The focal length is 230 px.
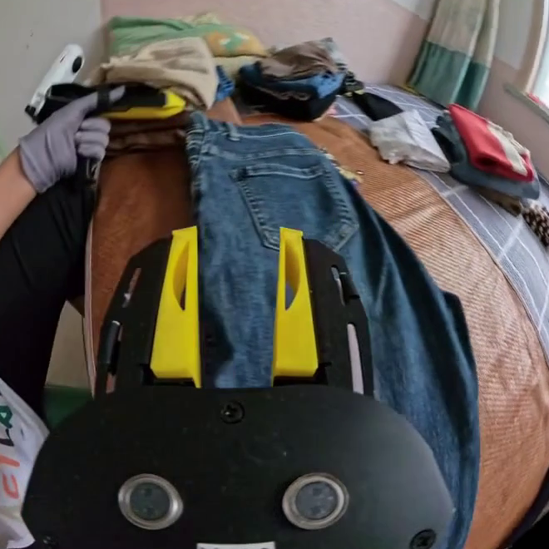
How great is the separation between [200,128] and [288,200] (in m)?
0.267

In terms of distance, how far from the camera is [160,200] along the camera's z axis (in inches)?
17.00

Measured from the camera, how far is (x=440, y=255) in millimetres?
498

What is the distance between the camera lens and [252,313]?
342mm

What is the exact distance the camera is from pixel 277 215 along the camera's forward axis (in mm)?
421

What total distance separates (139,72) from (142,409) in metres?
0.690

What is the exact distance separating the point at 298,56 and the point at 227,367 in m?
1.025

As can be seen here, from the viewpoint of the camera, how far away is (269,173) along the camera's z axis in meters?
0.471

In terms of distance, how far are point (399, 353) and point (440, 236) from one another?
37.4 centimetres

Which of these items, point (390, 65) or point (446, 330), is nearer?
point (446, 330)

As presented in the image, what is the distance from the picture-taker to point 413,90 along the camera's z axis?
5.418 feet

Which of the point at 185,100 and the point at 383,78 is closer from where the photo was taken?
the point at 185,100

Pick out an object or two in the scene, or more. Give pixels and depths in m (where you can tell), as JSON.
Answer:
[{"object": "red garment", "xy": [487, 148]}, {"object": "brown woven mat", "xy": [421, 220], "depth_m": 0.549}, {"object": "blue jeans", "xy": [279, 202], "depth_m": 0.439}]

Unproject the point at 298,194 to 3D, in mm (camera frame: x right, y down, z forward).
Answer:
(50, -161, 456)

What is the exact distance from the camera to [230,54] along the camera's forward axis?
700 millimetres

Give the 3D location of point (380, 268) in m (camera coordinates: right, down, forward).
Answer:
(0.189, -0.007, 0.399)

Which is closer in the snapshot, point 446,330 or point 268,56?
point 446,330

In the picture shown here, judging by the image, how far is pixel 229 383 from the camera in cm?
28.5
